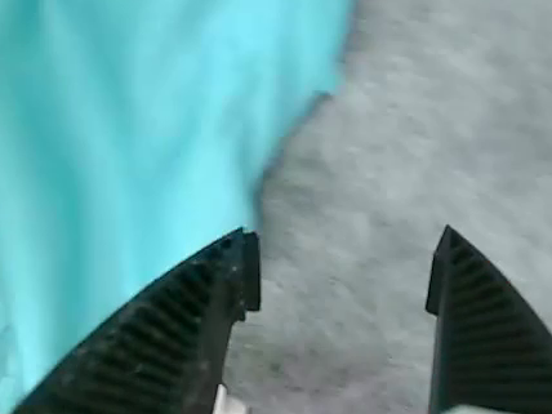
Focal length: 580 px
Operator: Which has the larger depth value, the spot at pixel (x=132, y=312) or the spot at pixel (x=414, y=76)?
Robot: The spot at pixel (x=414, y=76) is the farther one.
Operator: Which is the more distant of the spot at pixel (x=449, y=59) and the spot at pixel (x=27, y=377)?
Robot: I think the spot at pixel (x=27, y=377).
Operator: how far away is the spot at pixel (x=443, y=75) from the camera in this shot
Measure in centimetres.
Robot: Roughly 19.0 centimetres.
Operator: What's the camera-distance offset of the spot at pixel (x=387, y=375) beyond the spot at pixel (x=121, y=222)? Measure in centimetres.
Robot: Looks like 3.6 centimetres.
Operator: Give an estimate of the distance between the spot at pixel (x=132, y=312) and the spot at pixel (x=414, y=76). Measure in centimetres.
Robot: Approximately 12.7 centimetres.
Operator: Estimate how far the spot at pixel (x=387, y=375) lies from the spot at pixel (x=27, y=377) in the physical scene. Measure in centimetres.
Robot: 15.5 centimetres or so.
